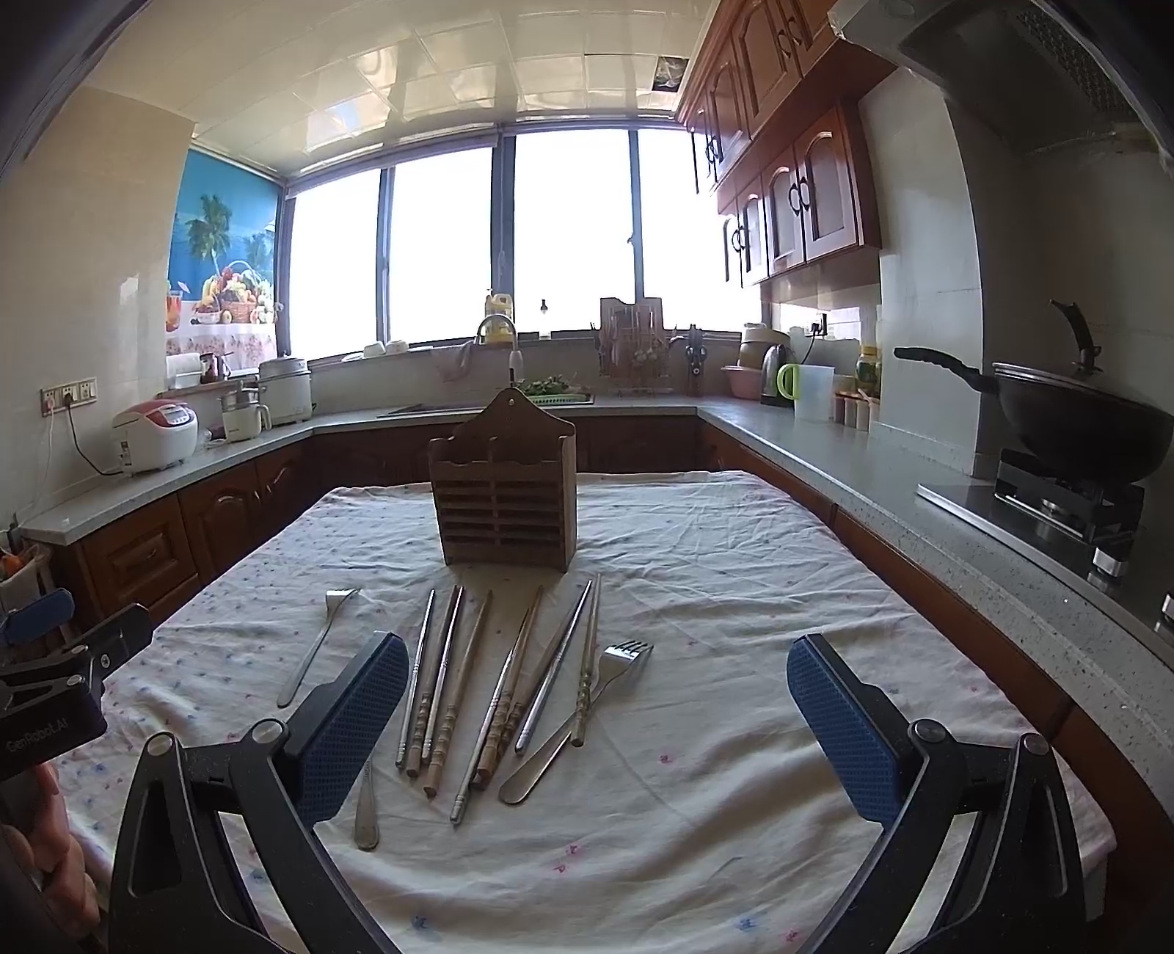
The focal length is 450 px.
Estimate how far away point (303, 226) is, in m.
1.831
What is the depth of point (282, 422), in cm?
162.0
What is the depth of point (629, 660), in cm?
31.0
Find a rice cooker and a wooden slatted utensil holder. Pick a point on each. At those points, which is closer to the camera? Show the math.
Rice cooker: at (283, 379), depth ≈ 158.8 cm
Wooden slatted utensil holder: at (503, 475), depth ≈ 44.5 cm
Comparison: 44.5 < 158.8
Closer to the camera: wooden slatted utensil holder
